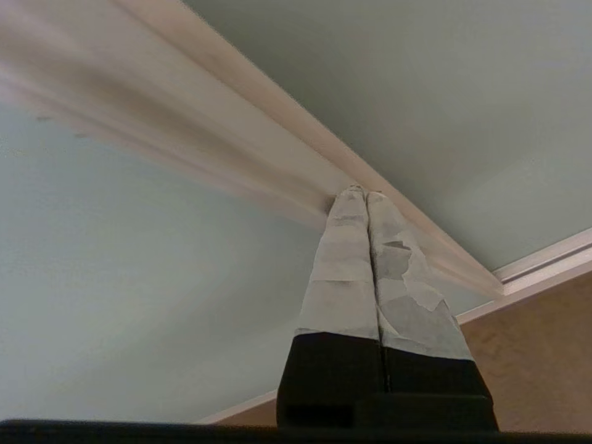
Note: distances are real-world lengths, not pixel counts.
A straight line from the spot at pixel (505, 401) to the spot at pixel (551, 363) would be 10.4 cm long.
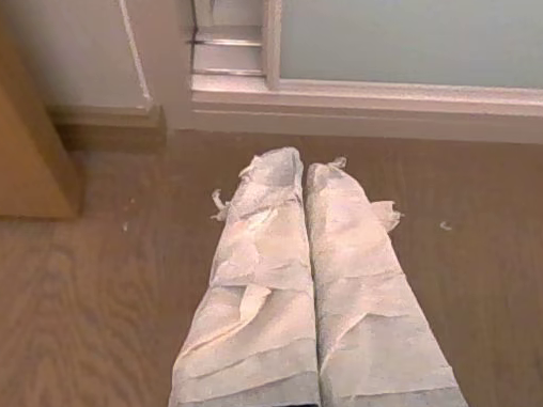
A straight line from the spot at pixel (73, 377) to the spot at pixel (427, 182) would be 45.5 cm long.
